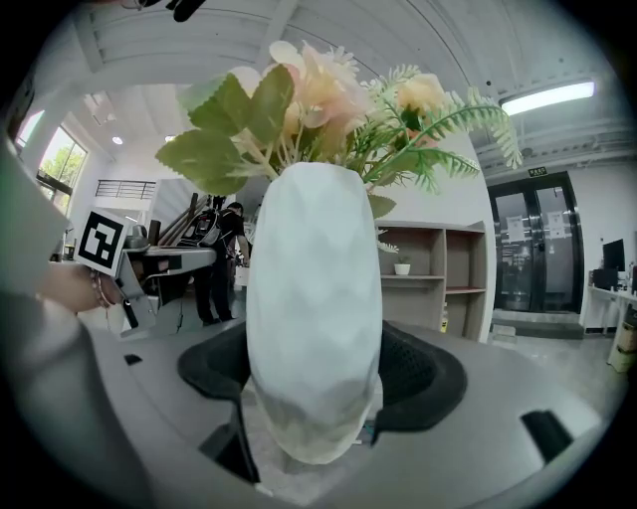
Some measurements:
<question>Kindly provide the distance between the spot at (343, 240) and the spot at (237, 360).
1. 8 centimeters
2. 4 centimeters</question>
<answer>1. 8 centimeters</answer>
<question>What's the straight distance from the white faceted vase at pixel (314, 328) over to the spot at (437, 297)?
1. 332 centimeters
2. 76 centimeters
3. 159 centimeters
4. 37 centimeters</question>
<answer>2. 76 centimeters</answer>
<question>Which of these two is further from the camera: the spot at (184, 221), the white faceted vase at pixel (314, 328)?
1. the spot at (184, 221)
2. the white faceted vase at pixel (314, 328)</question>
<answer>1. the spot at (184, 221)</answer>
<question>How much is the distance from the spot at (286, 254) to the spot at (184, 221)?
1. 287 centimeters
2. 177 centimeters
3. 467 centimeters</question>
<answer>3. 467 centimeters</answer>
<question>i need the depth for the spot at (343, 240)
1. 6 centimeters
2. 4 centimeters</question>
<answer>1. 6 centimeters</answer>
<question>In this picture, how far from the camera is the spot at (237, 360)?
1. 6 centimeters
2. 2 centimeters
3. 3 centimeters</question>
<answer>1. 6 centimeters</answer>
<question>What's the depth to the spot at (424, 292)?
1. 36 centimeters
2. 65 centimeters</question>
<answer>2. 65 centimeters</answer>
